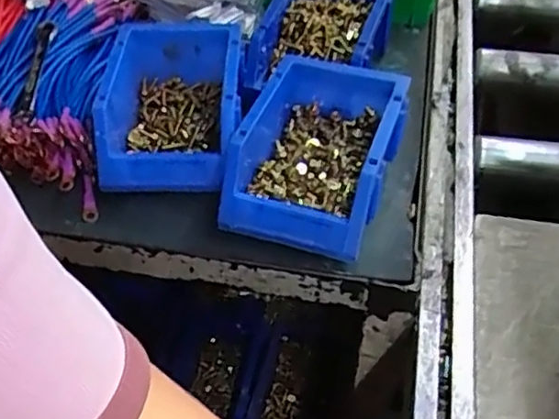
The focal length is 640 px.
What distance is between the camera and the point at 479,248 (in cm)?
50.2

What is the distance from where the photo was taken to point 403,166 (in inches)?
20.75

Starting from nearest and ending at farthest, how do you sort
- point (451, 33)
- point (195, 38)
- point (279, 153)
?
point (279, 153)
point (195, 38)
point (451, 33)

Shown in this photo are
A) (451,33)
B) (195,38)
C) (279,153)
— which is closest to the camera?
(279,153)

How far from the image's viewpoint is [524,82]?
723 millimetres

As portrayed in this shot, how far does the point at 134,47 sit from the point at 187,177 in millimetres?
142

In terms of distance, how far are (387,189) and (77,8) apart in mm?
359

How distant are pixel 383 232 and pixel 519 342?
125 mm

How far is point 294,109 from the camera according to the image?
0.540 metres

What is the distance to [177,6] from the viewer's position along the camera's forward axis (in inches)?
23.90

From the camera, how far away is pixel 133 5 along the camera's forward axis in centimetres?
66.8

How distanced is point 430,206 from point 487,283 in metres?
0.089

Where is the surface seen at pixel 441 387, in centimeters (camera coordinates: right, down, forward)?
(11.2, 12.3, 43.1)

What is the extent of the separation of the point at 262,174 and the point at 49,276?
0.271 metres

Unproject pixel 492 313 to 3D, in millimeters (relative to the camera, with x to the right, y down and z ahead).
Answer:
(156, 76, 460)

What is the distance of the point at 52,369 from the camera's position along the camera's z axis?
0.212m

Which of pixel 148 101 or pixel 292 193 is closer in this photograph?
pixel 292 193

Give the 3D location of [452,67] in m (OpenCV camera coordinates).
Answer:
(0.184, -0.151, 0.677)

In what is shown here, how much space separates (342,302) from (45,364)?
0.296m

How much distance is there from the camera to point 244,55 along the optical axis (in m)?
0.551

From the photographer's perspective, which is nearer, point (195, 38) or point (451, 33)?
point (195, 38)

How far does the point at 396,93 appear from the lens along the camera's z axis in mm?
482
